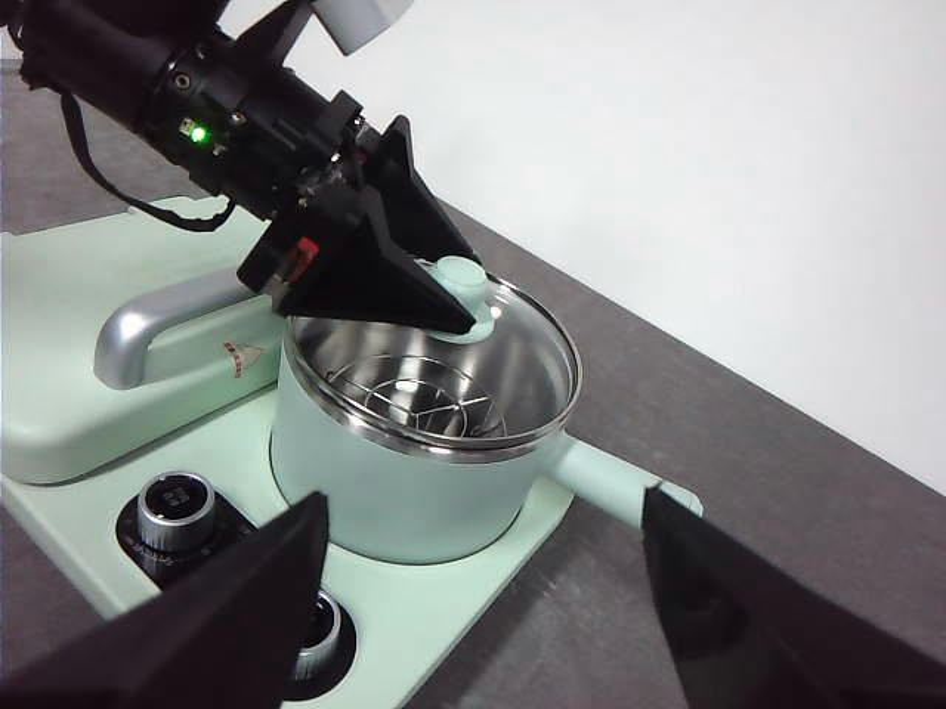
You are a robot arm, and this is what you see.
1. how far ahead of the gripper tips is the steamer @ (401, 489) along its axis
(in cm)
Roughly 16.0 centimetres.
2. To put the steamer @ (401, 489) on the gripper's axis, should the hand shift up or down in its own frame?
Down.
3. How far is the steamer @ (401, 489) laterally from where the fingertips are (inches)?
1.5 inches to the left.
